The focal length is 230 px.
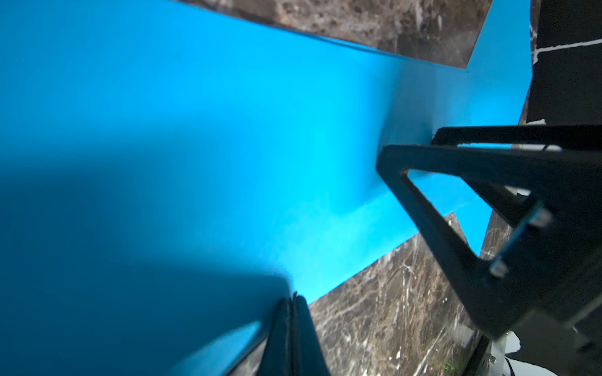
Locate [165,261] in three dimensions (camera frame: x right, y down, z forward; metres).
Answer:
(-0.040, 0.020, 0.066)

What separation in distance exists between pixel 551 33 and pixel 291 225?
0.540 m

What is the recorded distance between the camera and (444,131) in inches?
6.21

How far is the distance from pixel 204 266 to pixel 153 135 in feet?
0.134

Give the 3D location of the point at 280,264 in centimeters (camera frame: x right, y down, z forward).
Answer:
(-0.9, 2.9, 9.4)

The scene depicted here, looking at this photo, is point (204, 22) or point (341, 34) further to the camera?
point (341, 34)

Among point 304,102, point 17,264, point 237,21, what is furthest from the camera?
point 304,102

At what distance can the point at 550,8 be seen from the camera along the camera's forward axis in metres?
0.361

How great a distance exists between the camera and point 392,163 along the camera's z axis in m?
0.120

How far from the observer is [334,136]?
0.102 m

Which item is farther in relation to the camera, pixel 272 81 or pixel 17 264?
pixel 272 81

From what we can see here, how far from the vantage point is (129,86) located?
0.178 feet

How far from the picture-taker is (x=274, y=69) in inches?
3.07

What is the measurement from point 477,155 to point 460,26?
0.481 feet

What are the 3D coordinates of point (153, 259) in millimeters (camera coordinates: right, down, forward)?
(-43, 19, 64)

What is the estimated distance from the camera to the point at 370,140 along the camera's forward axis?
0.392ft

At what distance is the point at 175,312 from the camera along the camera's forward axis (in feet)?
0.230

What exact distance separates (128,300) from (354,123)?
0.105 m

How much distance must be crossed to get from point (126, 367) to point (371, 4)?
16.0 cm

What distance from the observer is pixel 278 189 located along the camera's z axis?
3.45 inches

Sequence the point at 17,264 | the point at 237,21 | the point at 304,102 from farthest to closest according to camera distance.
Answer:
1. the point at 304,102
2. the point at 237,21
3. the point at 17,264

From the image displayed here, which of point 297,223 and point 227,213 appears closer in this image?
point 227,213
